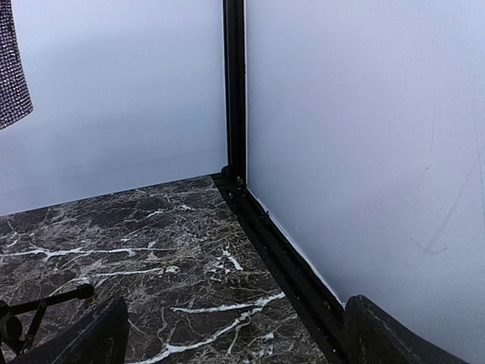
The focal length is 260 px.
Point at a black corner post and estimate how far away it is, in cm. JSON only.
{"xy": [235, 49], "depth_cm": 41.9}
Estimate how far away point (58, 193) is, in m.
0.43
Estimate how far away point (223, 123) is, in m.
0.50
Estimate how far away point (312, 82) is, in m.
0.28
